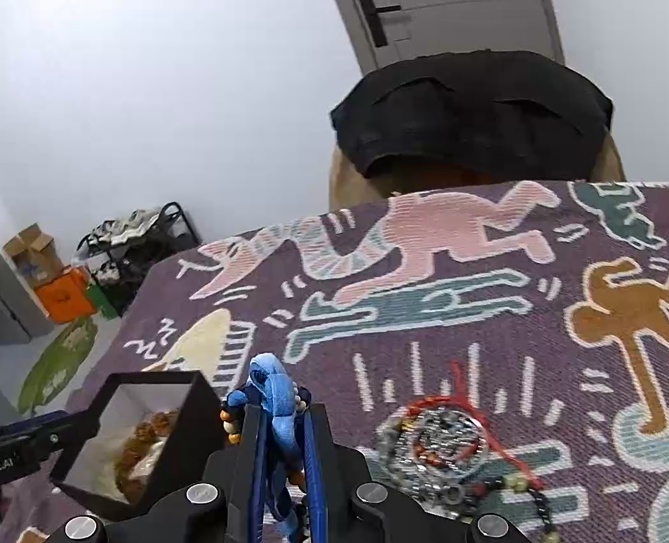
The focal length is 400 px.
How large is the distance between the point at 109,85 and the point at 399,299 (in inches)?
71.87

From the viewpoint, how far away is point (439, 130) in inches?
23.21

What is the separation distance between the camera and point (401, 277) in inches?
15.55

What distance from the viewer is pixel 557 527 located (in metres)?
0.163

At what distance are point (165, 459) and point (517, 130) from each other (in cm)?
61.3

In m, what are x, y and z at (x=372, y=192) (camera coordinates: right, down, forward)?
(0.063, -0.129, 0.640)

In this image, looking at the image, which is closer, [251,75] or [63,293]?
[251,75]

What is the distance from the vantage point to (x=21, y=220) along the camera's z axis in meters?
1.944

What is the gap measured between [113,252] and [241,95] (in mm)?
1021

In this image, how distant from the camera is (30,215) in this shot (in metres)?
1.926

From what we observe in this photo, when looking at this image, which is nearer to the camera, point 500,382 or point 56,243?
point 500,382

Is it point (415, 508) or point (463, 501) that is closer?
point (415, 508)

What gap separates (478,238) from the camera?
0.414 meters

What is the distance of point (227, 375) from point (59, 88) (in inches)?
78.42

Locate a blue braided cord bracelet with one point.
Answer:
(279, 452)

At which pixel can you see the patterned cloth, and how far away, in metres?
(467, 324), 0.317 metres

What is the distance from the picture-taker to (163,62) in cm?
145.2

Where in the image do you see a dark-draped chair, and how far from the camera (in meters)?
[467, 120], 0.588 meters

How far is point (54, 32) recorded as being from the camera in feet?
4.280

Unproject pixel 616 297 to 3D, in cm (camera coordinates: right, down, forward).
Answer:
(25.3, 1.4, 28.6)
